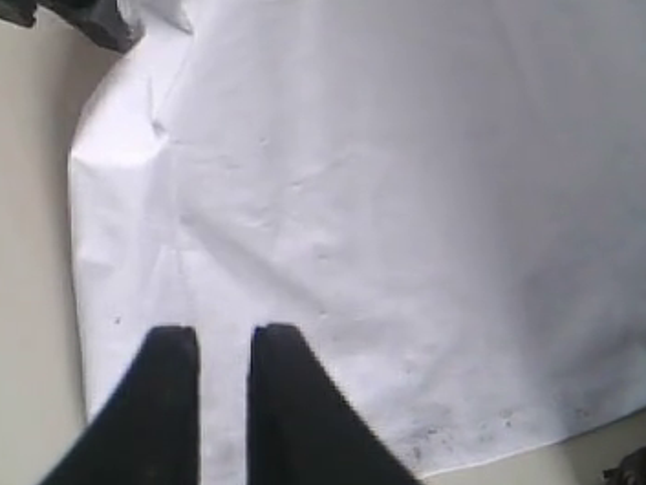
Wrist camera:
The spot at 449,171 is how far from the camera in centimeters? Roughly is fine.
50 cm
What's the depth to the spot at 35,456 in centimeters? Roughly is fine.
41 cm
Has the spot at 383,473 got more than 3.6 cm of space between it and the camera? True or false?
true
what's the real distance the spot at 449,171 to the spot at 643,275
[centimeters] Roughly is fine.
11 cm
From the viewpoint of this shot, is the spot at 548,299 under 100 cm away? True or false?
true
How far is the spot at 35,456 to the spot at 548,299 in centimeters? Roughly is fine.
26 cm
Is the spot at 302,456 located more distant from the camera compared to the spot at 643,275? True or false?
false
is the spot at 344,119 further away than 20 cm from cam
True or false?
true
